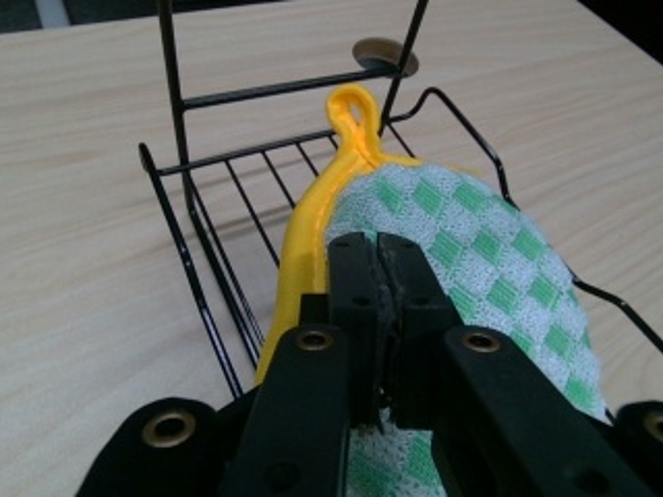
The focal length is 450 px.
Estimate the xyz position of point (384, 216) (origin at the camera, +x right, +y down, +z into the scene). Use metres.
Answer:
(0.016, -0.010, 0.138)

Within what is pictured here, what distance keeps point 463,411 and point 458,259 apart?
0.08 m

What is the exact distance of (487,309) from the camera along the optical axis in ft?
0.43

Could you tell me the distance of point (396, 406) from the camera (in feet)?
0.27

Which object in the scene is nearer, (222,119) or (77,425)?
(77,425)

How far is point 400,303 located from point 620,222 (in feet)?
0.82

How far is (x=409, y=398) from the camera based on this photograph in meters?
0.08

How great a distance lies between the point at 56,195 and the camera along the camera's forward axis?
0.21 m

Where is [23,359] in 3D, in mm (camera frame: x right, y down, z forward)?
(-119, 43, 171)

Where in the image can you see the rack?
(202, 253)

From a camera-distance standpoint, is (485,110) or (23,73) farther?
(485,110)

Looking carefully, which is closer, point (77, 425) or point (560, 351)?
point (560, 351)

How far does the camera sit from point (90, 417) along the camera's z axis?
165 millimetres

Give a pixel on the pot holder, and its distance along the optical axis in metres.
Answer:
[481, 243], 0.144 metres

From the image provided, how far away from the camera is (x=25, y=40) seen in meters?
0.27

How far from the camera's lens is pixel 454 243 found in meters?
0.14

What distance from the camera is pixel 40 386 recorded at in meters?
0.17

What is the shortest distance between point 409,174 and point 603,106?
0.28 metres

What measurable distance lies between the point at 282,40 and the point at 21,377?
26.0 cm
